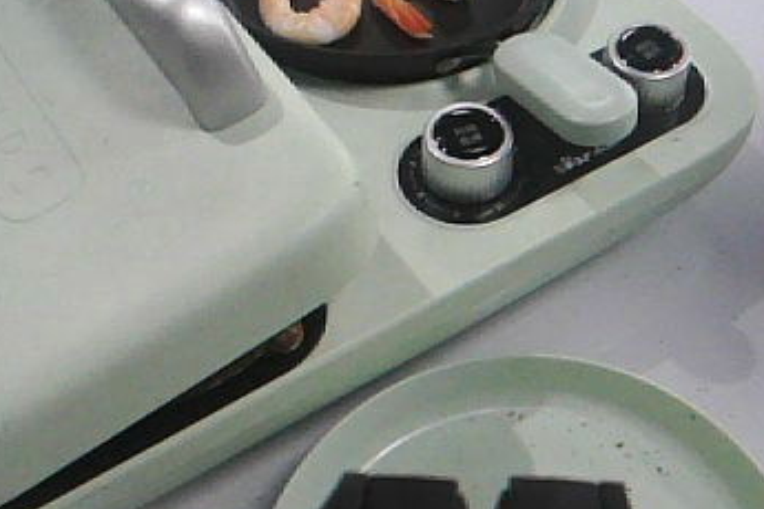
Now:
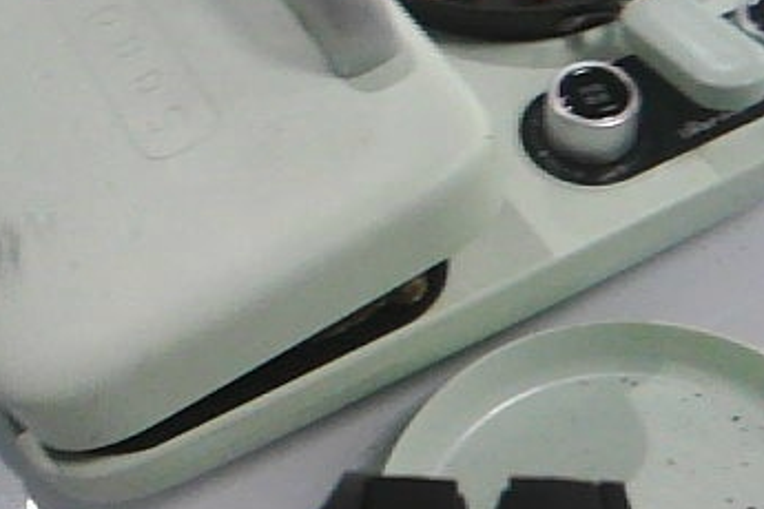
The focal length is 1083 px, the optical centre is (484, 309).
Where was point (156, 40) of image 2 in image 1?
[17, 100]
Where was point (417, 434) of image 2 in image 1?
[305, 482]
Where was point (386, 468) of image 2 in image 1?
out of view
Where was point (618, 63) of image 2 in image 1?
[492, 103]
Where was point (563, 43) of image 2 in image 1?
[441, 84]
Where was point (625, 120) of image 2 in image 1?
[499, 159]
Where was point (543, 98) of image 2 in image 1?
[420, 140]
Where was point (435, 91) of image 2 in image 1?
[300, 142]
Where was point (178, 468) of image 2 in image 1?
out of view
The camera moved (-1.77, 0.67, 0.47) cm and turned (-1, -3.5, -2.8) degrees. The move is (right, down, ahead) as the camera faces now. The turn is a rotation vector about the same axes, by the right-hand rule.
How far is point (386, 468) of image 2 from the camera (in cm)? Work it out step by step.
In image 1: out of view, so can't triangulate
Estimated depth ≈ 37.3 cm
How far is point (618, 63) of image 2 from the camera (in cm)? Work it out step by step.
In image 1: (492, 103)
Lens distortion: small
Without the rotation = (492, 103) rotated by (1, 3.5, 2.8) degrees = (569, 85)
Disparity in x = 569 - 618 = -49 px
Pixels from centre = 569 - 484 = 85 px
Depth = (focal length * move right - pixels from centre * move ahead) / disparity = (1083 * (-1.77) - 85 * 0.47) / (-49) = (-1916.91 - 39.95) / (-49) = -1956.86 / (-49) = 39.9 cm
